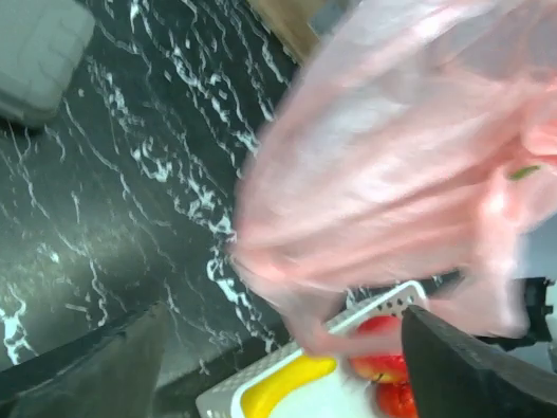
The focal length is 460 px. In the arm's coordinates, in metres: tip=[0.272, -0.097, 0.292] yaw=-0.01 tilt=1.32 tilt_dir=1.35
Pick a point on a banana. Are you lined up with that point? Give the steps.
Banana: pixel (307, 369)
Going straight down, the gripper lands at: (54, 379)
Offset right in the picture ≈ 0.227 m
Offset up in the picture ≈ 0.023 m
Picture right, in the arm's axes = (cos(yaw), sin(yaw)) = (cos(-0.01), sin(-0.01)) = (1.000, -0.010)
Picture up, in the arm's axes = (-sin(yaw), cos(yaw)) = (0.010, 1.000)
Move = offset right × picture right + offset up × picture up = 0.227 × (1.000, -0.010) + 0.023 × (0.010, 1.000) = (0.227, 0.021) m
Goal = tip + move = (0.272, -0.097) + (0.227, 0.021) = (0.499, -0.076) m
Length of the move = √(0.227² + 0.021²) = 0.228 m
Lined up (within 0.02 m)? 0.228 ≥ 0.02, so no
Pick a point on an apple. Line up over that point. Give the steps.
Apple: pixel (378, 367)
Going straight down, the gripper lands at: (54, 379)
Offset right in the picture ≈ 0.314 m
Offset up in the picture ≈ 0.030 m
Picture right, in the arm's axes = (cos(yaw), sin(yaw)) = (cos(-0.01), sin(-0.01)) = (1.000, -0.010)
Picture up, in the arm's axes = (-sin(yaw), cos(yaw)) = (0.010, 1.000)
Move = offset right × picture right + offset up × picture up = 0.314 × (1.000, -0.010) + 0.030 × (0.010, 1.000) = (0.314, 0.027) m
Goal = tip + move = (0.272, -0.097) + (0.314, 0.027) = (0.586, -0.070) m
Length of the move = √(0.314² + 0.027²) = 0.315 m
Lined up already (within 0.02 m)? 0.315 ≥ 0.02, so no
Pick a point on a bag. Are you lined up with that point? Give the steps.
Bag: pixel (452, 177)
Going straight down, the gripper lands at: (54, 379)
Offset right in the picture ≈ 0.059 m
Offset up in the picture ≈ 0.058 m
Picture right, in the arm's axes = (cos(yaw), sin(yaw)) = (cos(-0.01), sin(-0.01)) = (1.000, -0.010)
Picture up, in the arm's axes = (-sin(yaw), cos(yaw)) = (0.010, 1.000)
Move = offset right × picture right + offset up × picture up = 0.059 × (1.000, -0.010) + 0.058 × (0.010, 1.000) = (0.060, 0.057) m
Goal = tip + move = (0.272, -0.097) + (0.060, 0.057) = (0.332, -0.040) m
Length of the move = √(0.060² + 0.057²) = 0.083 m
Lined up (within 0.02 m)? 0.083 ≥ 0.02, so no
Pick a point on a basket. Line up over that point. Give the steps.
Basket: pixel (344, 407)
Going straight down, the gripper lands at: (54, 379)
Offset right in the picture ≈ 0.310 m
Offset up in the picture ≈ -0.010 m
Picture right, in the arm's axes = (cos(yaw), sin(yaw)) = (cos(-0.01), sin(-0.01)) = (1.000, -0.010)
Picture up, in the arm's axes = (-sin(yaw), cos(yaw)) = (0.010, 1.000)
Move = offset right × picture right + offset up × picture up = 0.310 × (1.000, -0.010) + (-0.010) × (0.010, 1.000) = (0.310, -0.013) m
Goal = tip + move = (0.272, -0.097) + (0.310, -0.013) = (0.582, -0.110) m
Length of the move = √(0.310² + (-0.013)²) = 0.310 m
Lined up already (within 0.02 m)? 0.310 ≥ 0.02, so no
